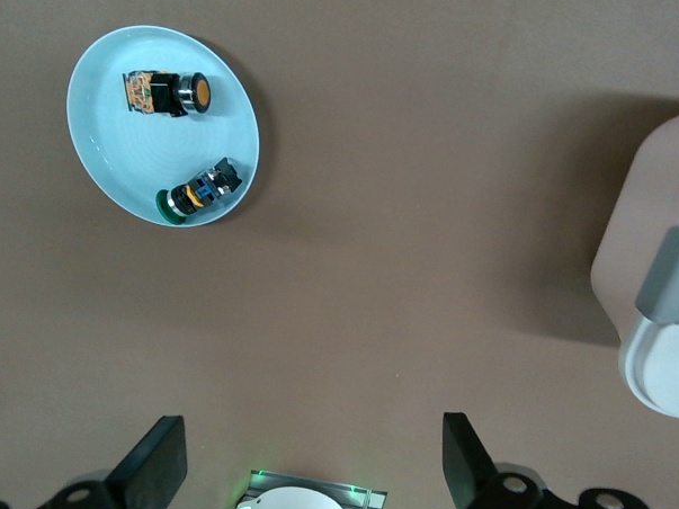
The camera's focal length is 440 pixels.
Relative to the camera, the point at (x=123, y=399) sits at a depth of 589 millimeters.
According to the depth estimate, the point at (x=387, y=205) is 438 millimeters from the camera.
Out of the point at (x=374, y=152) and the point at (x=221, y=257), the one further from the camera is the point at (x=221, y=257).
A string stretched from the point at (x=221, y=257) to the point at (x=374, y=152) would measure 203 millimeters.
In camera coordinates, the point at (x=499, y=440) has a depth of 553 millimeters.
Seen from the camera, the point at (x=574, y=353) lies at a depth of 486 millimeters.
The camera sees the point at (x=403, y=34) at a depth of 373 millimeters.
